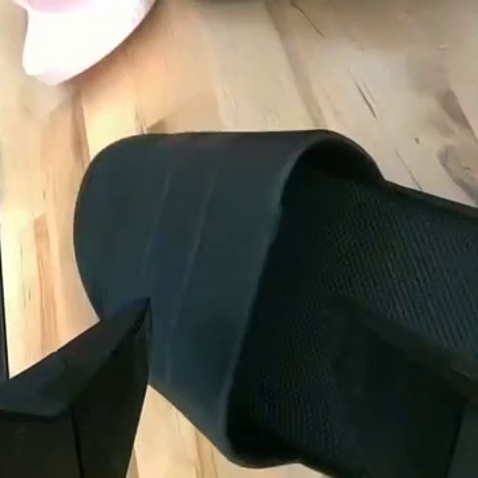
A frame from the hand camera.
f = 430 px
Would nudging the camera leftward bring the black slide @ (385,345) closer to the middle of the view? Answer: no
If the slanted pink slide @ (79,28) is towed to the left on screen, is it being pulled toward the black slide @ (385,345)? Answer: no
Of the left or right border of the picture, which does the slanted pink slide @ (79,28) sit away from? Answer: right
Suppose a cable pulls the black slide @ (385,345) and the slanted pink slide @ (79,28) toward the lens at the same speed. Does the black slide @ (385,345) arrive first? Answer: yes
